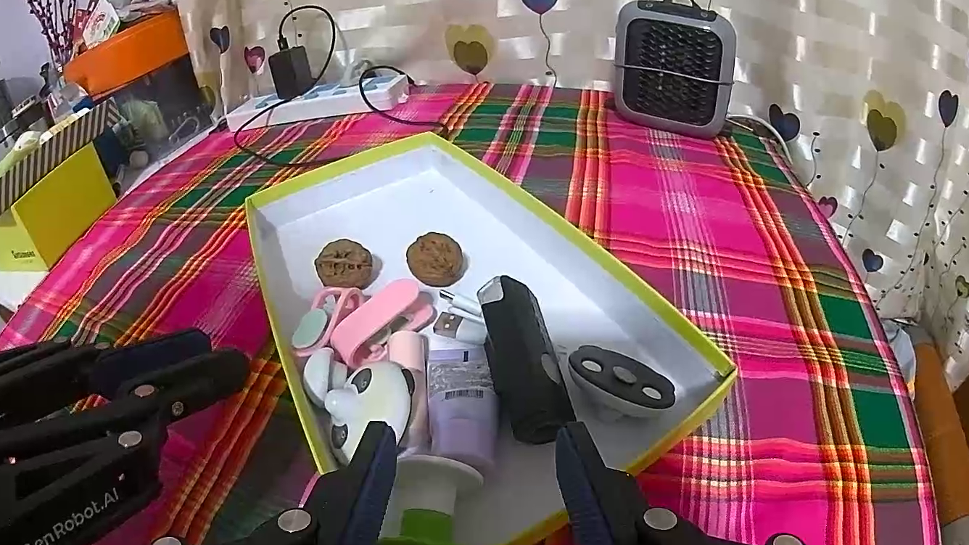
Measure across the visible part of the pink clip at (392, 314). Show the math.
Physical span ≈ 4.7 cm
Edge pixels: (340, 356), (422, 292)
Span in pixels = √((422 - 340)² + (356 - 292)²) = 104 px
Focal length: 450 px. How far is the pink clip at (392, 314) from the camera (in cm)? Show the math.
Depth = focal length · physical span / span in pixels = 450 · 4.7 / 104 = 20.3 cm
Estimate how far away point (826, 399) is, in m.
0.17
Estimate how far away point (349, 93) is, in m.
0.48
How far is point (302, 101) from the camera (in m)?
0.49
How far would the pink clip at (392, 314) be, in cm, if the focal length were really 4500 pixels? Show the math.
Depth = focal length · physical span / span in pixels = 4500 · 4.7 / 104 = 203.4 cm
